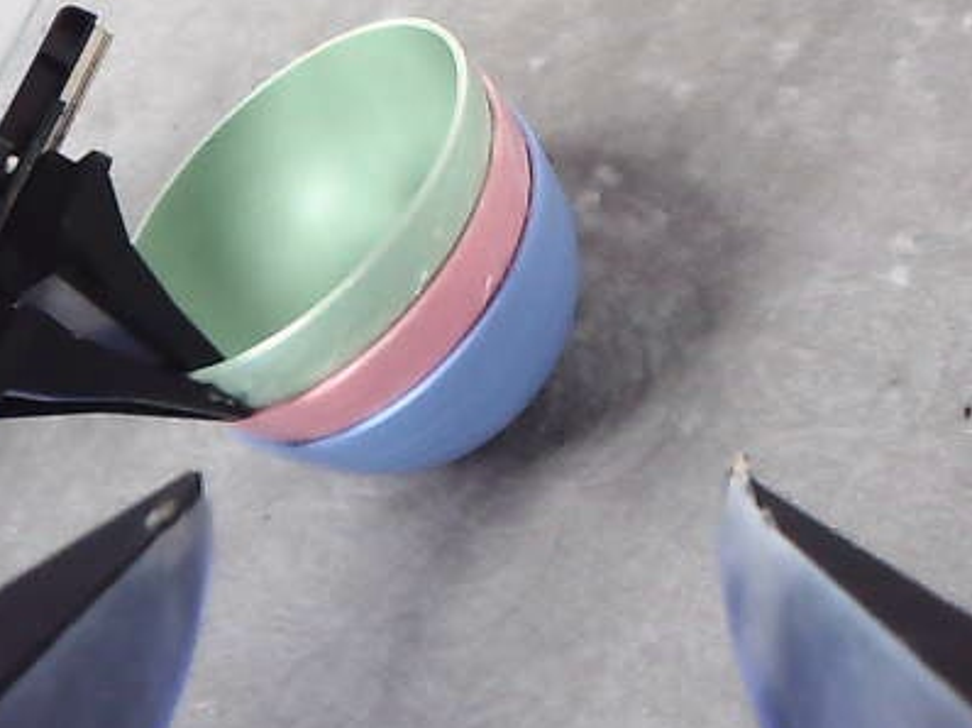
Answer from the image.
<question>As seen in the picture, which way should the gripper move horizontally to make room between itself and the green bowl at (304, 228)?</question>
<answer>right</answer>
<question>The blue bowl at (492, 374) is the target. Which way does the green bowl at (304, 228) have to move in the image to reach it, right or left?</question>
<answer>right</answer>
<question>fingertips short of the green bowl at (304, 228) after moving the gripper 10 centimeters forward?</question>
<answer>yes</answer>
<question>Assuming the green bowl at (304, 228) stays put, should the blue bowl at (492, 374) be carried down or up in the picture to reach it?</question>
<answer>up</answer>
